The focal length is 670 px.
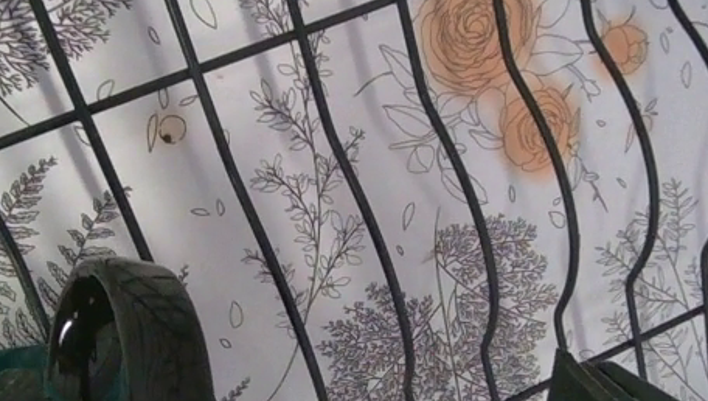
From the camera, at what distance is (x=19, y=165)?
0.157m

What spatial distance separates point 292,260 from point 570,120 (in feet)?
0.332

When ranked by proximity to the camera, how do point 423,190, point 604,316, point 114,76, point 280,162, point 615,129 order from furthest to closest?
1. point 604,316
2. point 615,129
3. point 423,190
4. point 280,162
5. point 114,76

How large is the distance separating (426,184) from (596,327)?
0.098 metres

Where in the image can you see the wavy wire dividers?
(530,108)

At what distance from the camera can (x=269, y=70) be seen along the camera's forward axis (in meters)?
0.175

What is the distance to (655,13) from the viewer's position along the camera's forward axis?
221 millimetres

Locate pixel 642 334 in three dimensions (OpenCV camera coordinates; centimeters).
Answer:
(10.9, 5.1, 26.7)

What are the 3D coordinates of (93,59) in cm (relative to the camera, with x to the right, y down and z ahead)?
(-6.4, -3.4, 15.7)

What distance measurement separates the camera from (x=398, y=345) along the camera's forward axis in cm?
22.1

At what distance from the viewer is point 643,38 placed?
222 millimetres

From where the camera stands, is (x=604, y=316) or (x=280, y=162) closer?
(x=280, y=162)

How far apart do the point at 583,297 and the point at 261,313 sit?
120 mm

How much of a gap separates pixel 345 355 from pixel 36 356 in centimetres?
9.2

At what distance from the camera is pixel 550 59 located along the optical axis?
0.691 ft

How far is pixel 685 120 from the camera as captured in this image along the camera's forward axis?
0.241 m

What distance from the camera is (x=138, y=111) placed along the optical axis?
0.542 feet

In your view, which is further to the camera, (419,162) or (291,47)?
(419,162)
